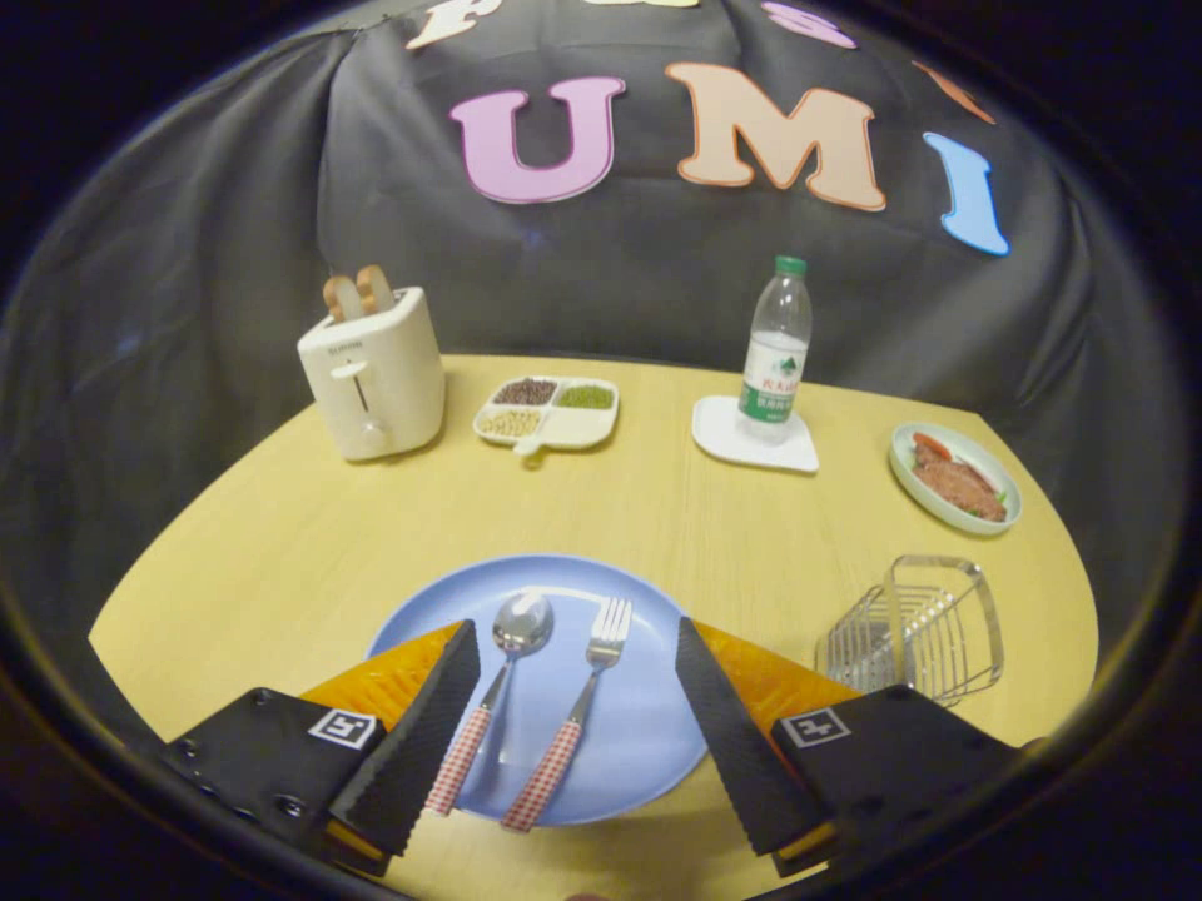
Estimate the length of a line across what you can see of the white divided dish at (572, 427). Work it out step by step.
Real size ≈ 16.5 cm
Edge pixels: (476, 416), (616, 416)
Apparent size = 616 - 476 = 140 px
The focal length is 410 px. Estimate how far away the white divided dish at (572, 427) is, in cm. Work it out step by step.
Depth = focal length · real size / apparent size = 410 · 16.5 / 140 = 48.3 cm
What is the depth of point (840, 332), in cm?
54.7
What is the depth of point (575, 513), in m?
0.36
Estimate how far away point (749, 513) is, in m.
0.35
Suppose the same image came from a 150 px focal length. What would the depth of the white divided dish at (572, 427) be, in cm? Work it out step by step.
Depth = focal length · real size / apparent size = 150 · 16.5 / 140 = 17.7 cm
